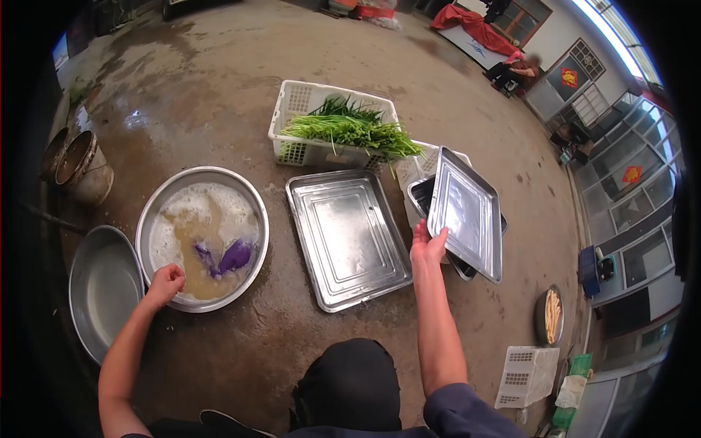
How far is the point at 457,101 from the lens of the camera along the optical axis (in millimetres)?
1419

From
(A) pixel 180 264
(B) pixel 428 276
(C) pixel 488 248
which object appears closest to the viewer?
(B) pixel 428 276

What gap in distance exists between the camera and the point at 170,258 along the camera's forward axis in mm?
466

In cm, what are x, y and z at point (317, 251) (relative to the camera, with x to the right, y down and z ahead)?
(-9.5, 8.0, 66.7)

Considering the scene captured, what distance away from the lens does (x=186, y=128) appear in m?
0.658

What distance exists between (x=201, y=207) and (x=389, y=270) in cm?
61.7

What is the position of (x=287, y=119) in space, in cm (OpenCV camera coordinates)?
(-25.9, -44.0, 83.9)

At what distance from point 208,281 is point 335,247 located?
15.28 inches

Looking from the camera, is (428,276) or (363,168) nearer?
(428,276)

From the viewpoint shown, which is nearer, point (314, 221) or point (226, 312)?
point (226, 312)

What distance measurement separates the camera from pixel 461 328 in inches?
28.61

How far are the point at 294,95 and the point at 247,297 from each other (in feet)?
2.479

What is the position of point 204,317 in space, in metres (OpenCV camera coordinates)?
(-0.400, 0.257, 0.489)

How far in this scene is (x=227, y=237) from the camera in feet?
1.801

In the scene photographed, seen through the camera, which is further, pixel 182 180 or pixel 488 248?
pixel 488 248

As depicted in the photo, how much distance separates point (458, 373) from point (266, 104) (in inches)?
43.67

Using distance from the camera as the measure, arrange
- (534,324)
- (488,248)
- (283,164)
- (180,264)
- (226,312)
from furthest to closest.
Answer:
(534,324) > (283,164) > (488,248) > (226,312) > (180,264)

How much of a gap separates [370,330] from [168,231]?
2.190 ft

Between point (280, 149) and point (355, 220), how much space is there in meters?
0.341

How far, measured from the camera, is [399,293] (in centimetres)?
71.0

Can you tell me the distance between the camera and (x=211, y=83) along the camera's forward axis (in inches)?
30.63

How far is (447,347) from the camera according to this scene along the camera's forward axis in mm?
324

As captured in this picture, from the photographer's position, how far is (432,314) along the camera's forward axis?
372 mm
